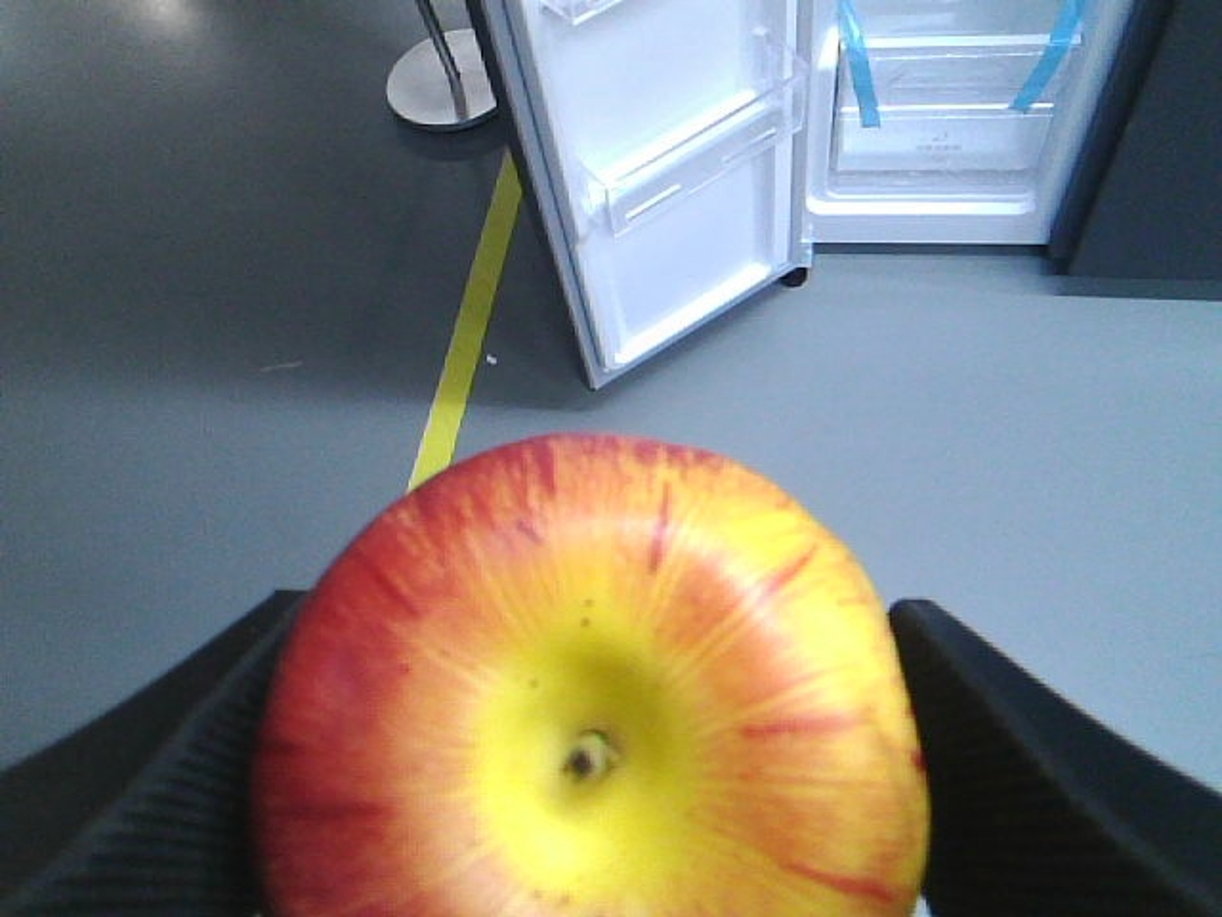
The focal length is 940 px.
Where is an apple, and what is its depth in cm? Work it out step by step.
Location: (592, 682)
Endpoints: (275, 675), (900, 675)
Size in the image = 900 - 275 = 625 px
Physical size ≈ 6.3 cm
Depth = focal length * physical size / size in the image = 940 * 6.3 / 625 = 9.5 cm
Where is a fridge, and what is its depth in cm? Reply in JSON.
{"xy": [707, 138], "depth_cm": 106.7}
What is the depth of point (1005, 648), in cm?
116.7
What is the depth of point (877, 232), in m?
1.453
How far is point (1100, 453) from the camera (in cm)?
124.7
